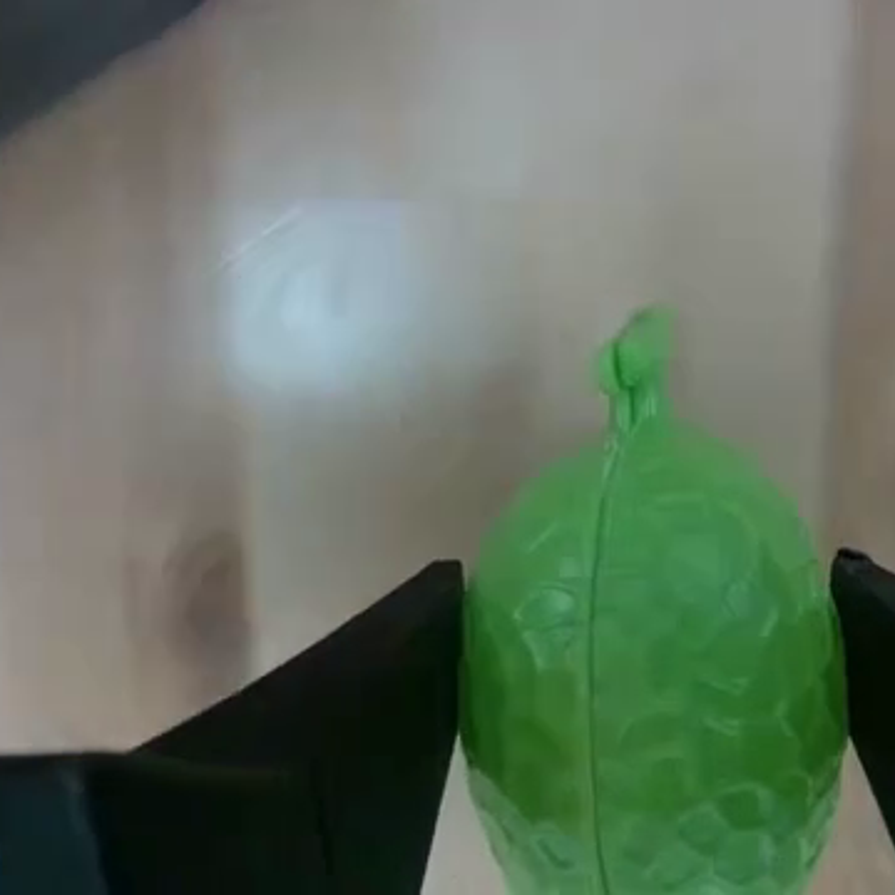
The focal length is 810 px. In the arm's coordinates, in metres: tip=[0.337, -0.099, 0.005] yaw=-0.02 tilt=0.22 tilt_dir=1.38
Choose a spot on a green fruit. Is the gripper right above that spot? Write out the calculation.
Green fruit: at (652, 652)
Going straight down, the gripper lands at: (641, 596)
Error right in the picture ≈ -0.003 m
Error up in the picture ≈ 0.004 m
Picture right, in the arm's axes = (cos(yaw), sin(yaw)) = (cos(-0.02), sin(-0.02)) = (1.000, -0.020)
Picture up, in the arm's axes = (-sin(yaw), cos(yaw)) = (0.020, 1.000)
Move = error right × picture right + error up × picture up = -0.003 × (1.000, -0.020) + 0.004 × (0.020, 1.000) = (-0.003, 0.004) m
New position = tip + move = (0.337, -0.099) + (-0.003, 0.004) = (0.334, -0.095) m
Length of the move = √((-0.003)² + 0.004²) = 0.005 m
Lined up (within 0.02 m)? 0.005 < 0.02, so yes
